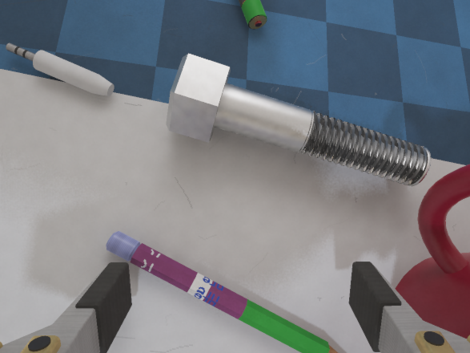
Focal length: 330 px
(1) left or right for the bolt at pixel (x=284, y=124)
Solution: right
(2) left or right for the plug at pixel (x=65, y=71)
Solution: left
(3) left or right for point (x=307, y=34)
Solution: right
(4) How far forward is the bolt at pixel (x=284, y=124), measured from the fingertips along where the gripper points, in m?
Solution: 0.026 m
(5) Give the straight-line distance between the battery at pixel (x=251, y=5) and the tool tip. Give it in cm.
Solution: 13.4 cm
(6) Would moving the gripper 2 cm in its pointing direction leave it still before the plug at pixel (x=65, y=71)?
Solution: yes
